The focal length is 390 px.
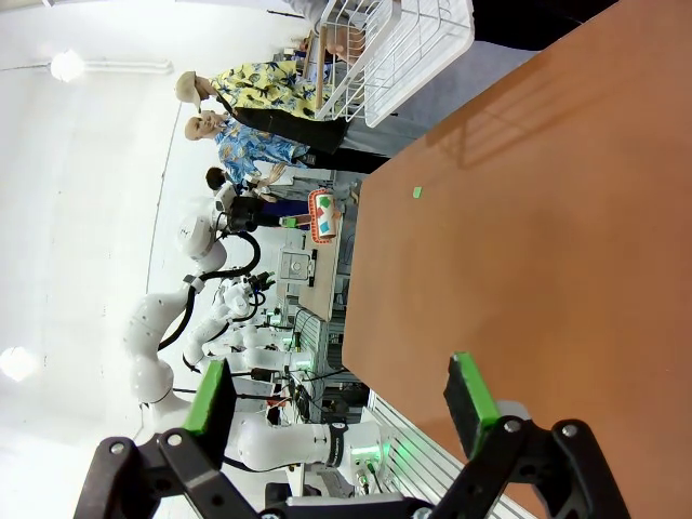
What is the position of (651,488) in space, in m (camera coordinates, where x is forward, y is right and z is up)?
(0.229, 0.272, -0.197)

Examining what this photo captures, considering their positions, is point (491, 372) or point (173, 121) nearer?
point (491, 372)

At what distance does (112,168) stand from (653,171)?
4016 mm

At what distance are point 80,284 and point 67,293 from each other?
17.5cm

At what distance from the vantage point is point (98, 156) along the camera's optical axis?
3197 mm

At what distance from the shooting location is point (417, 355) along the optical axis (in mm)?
777

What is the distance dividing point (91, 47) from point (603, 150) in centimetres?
425.3

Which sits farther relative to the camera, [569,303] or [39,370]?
[39,370]

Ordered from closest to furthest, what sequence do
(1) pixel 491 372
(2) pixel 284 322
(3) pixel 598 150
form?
1. (3) pixel 598 150
2. (1) pixel 491 372
3. (2) pixel 284 322

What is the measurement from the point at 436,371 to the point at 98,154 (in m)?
3.838

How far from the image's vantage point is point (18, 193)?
2.911 metres

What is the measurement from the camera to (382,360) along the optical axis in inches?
38.22

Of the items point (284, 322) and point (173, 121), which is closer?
point (284, 322)

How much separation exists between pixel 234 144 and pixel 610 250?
203.7 centimetres

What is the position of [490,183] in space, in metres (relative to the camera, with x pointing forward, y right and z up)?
(0.594, 0.232, 0.135)

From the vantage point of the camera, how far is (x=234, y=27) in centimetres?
290.3

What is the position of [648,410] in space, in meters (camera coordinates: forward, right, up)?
(0.262, 0.273, -0.130)

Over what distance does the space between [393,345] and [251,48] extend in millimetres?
3343

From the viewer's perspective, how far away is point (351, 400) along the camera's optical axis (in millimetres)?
2167

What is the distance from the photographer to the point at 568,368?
37.8 centimetres

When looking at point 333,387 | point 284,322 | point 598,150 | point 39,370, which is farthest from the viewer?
point 39,370

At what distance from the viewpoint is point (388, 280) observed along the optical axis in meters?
1.009

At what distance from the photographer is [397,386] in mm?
847
